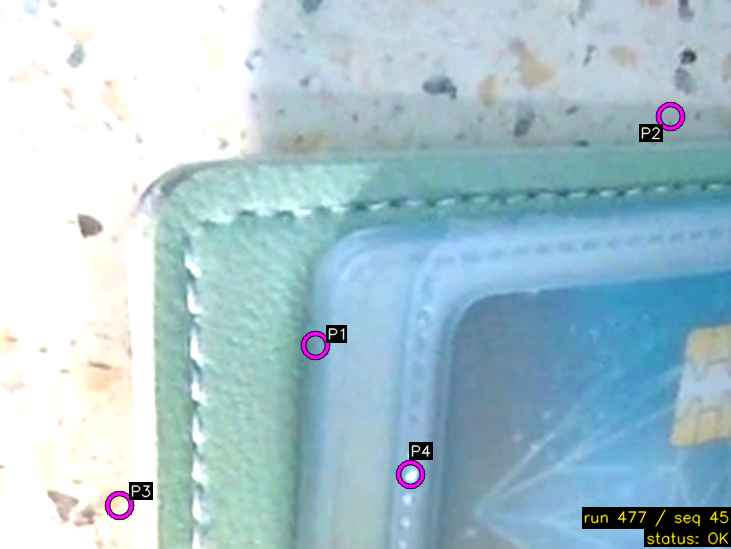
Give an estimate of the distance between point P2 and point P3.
5.6 cm.

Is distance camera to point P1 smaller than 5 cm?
No.

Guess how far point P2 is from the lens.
9.6 cm.

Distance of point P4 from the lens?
8.3 cm.

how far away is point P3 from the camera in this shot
8.1 cm.

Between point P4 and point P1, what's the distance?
1.3 cm.

